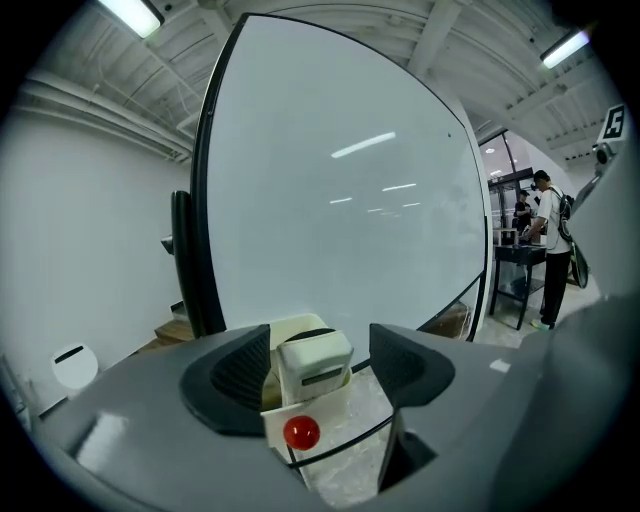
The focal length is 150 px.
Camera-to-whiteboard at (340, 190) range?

I'd estimate 216 millimeters.

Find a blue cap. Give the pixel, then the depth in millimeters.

I can't answer that: there isn't a blue cap in the photo.

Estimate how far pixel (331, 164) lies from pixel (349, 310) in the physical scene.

About 233 millimeters apart.

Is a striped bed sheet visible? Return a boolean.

false

